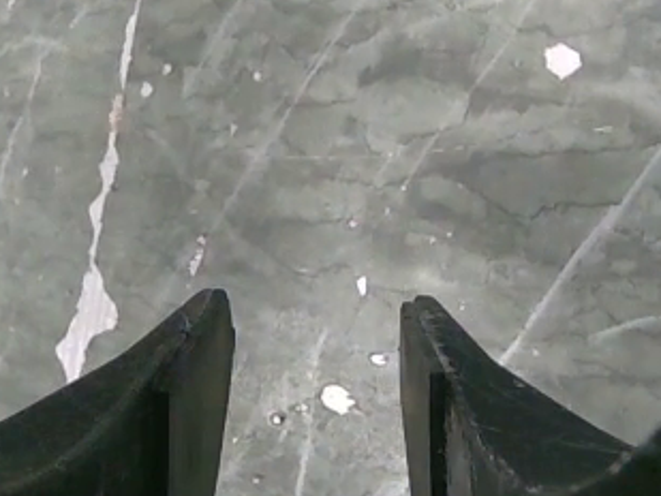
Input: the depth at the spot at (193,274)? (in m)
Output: 0.224 metres
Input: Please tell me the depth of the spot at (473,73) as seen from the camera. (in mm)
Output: 182 millimetres
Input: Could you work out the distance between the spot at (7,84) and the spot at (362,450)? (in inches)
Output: 5.9 inches
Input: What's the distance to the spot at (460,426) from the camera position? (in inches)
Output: 3.4 inches
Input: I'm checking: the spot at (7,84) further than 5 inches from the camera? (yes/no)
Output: yes
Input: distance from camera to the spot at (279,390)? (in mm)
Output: 214 millimetres
